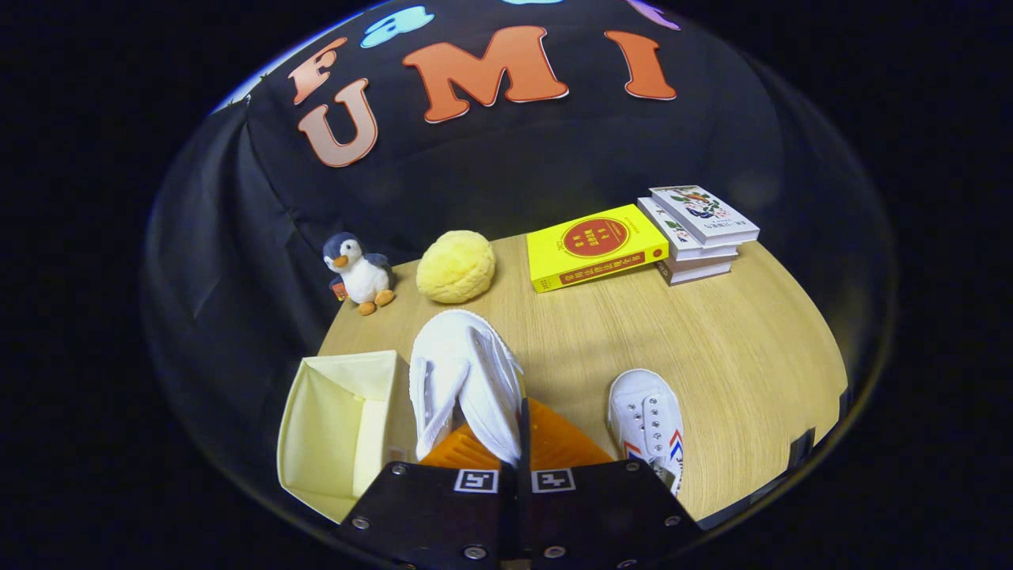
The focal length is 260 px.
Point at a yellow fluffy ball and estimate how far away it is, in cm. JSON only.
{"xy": [457, 266], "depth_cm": 44.7}
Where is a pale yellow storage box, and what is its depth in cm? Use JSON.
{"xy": [336, 423], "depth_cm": 27.3}
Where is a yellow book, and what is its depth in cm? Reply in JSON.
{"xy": [595, 246], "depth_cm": 45.1}
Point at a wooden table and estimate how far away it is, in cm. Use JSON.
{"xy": [712, 356], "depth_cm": 28.9}
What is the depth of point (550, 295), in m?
0.464
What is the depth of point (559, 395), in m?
0.326
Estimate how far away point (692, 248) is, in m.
0.364
